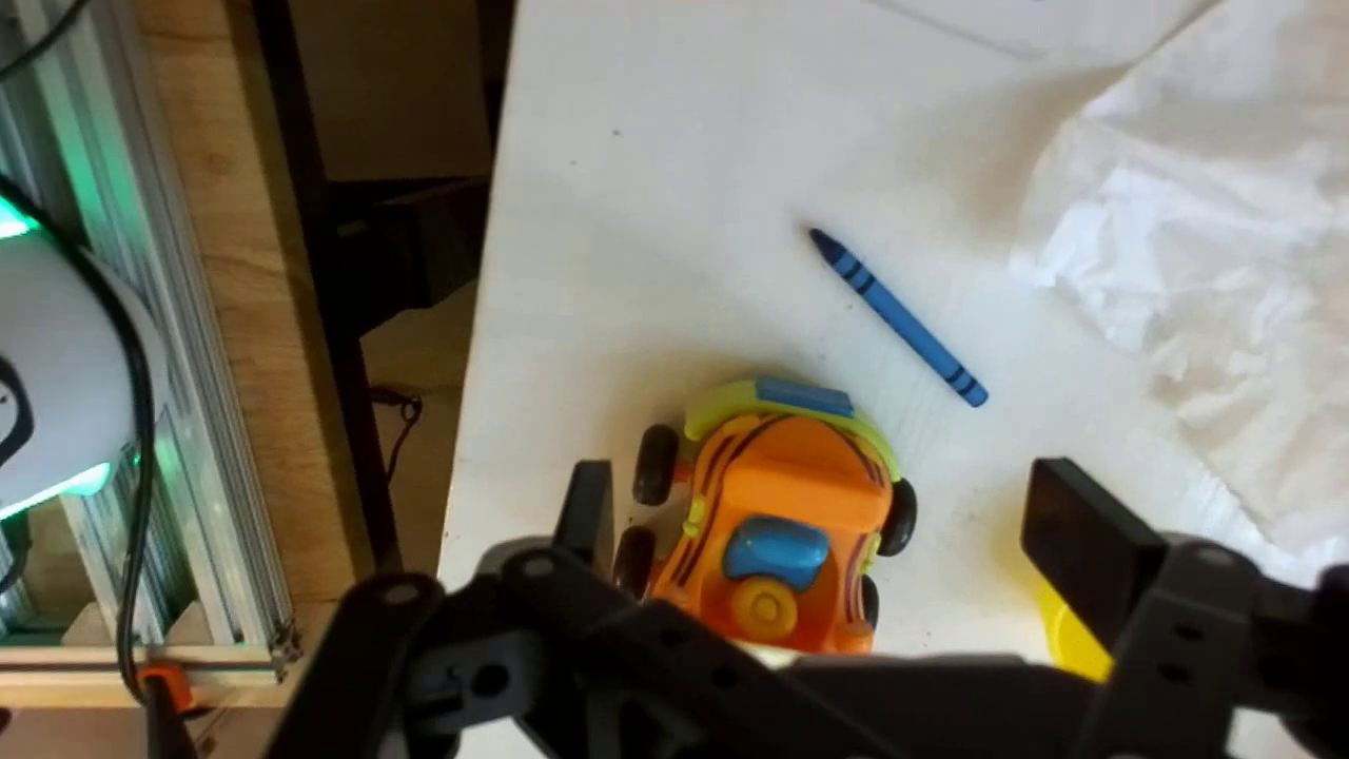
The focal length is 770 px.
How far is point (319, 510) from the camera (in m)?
0.518
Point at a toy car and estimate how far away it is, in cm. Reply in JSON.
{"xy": [807, 474], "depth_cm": 23.4}
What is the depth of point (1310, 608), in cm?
11.1
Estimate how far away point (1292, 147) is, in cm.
23.1
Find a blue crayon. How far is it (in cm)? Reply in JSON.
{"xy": [896, 315], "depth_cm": 25.9}
